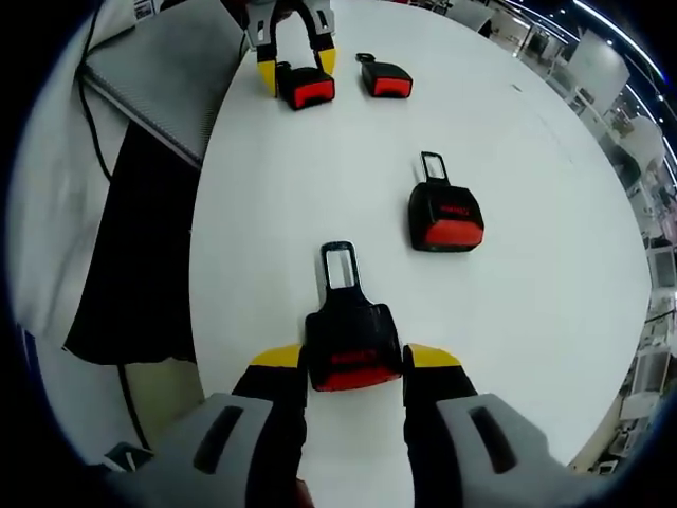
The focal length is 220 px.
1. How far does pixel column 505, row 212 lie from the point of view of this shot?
0.183 m
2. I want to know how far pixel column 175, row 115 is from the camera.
0.148 m
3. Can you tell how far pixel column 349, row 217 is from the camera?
0.165 m
